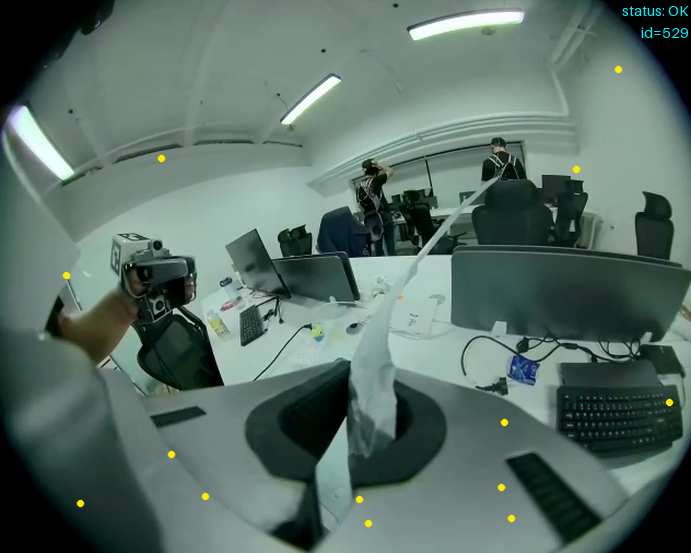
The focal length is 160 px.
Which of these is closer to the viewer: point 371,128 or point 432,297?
point 432,297
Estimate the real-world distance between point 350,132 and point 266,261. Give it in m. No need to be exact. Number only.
3.6
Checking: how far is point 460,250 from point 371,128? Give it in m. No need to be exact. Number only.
3.5
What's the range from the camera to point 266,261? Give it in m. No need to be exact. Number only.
0.7
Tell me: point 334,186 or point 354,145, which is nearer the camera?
point 354,145
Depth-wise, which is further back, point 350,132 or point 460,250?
point 350,132
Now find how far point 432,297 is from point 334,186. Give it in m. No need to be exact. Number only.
4.0
